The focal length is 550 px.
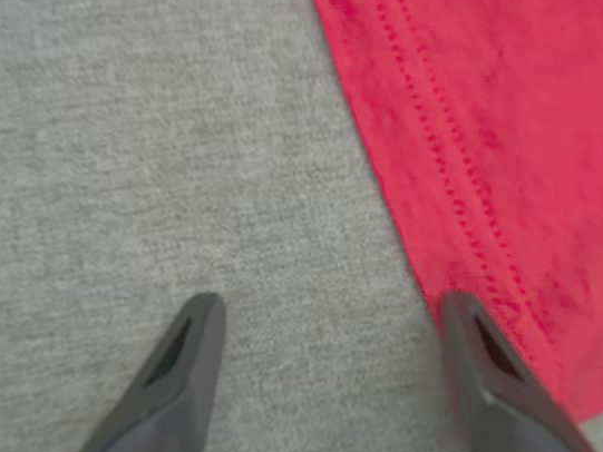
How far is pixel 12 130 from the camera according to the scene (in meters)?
0.11

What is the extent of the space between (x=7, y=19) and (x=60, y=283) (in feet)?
0.19

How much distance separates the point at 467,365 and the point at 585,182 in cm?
5.3

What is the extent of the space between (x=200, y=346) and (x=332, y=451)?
3.4 centimetres

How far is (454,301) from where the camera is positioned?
0.10 metres

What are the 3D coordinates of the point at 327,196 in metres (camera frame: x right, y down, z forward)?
(0.005, -0.006, 0.114)

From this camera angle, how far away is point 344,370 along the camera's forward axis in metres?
0.10

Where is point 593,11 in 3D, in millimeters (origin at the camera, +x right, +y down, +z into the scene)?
(67, -49, 122)

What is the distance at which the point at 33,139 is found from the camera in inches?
4.34

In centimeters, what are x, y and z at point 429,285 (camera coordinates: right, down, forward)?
(2.6, 1.2, 10.7)

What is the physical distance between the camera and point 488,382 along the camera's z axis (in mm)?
77

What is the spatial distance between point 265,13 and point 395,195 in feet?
0.17

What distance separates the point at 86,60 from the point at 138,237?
0.129ft

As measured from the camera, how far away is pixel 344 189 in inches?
4.51

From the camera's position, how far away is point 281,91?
119 mm

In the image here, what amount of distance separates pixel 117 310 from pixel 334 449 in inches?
1.89

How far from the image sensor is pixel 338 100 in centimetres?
12.0

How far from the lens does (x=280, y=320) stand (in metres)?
0.10
